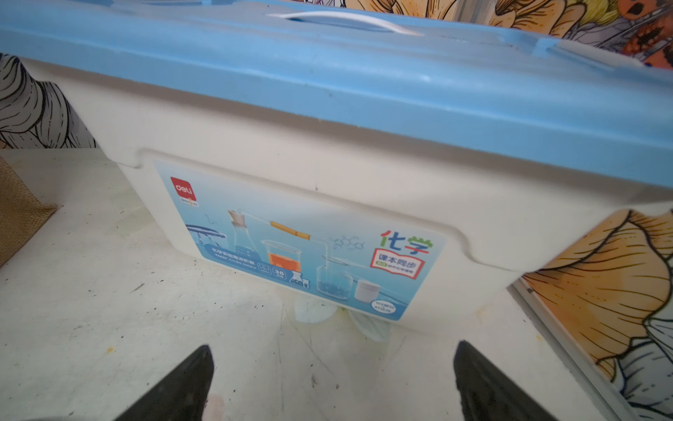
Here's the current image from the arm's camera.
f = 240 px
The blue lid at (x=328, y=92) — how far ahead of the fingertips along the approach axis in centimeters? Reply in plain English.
Projected onto the approach axis, the distance from the fingertips to the blue lid at (x=328, y=92) comes to 2.3 cm.

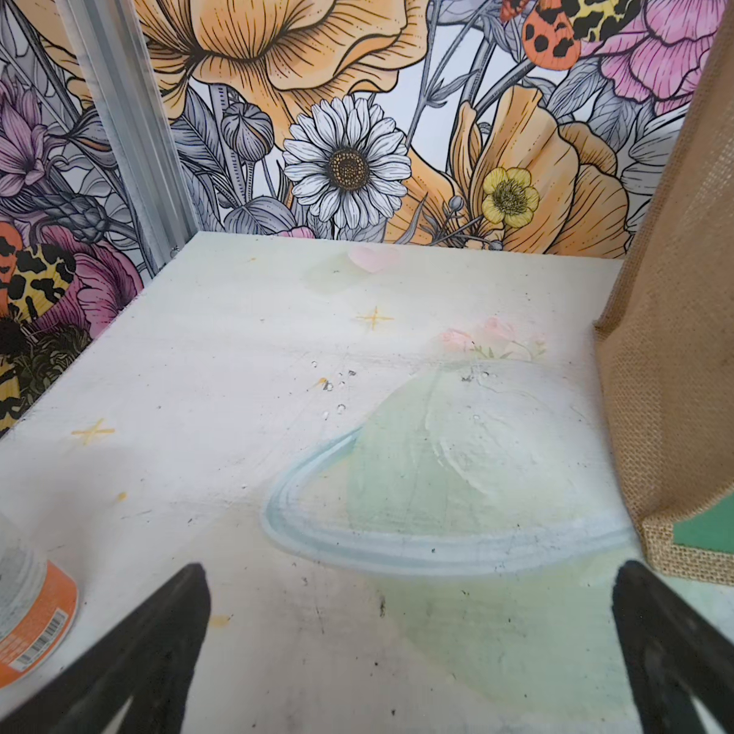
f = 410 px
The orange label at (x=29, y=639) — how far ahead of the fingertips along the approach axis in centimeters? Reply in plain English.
Projected onto the approach axis, the distance from the fingertips to the orange label at (x=29, y=639) comes to 2.8 cm.

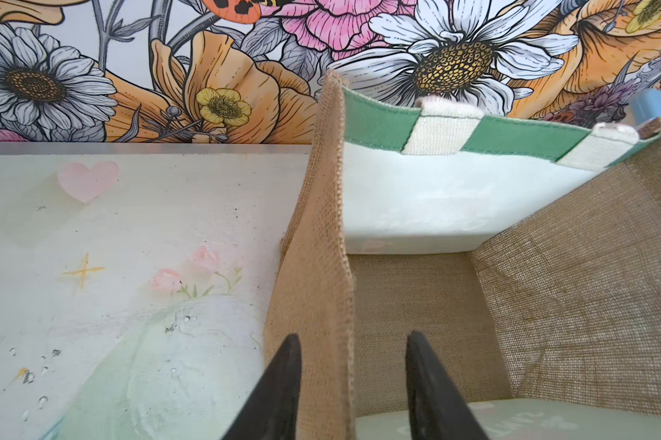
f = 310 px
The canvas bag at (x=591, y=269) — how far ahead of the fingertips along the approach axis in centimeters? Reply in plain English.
Projected onto the approach axis, the distance from the fingertips to the canvas bag at (x=591, y=269) comes to 13.6 cm.

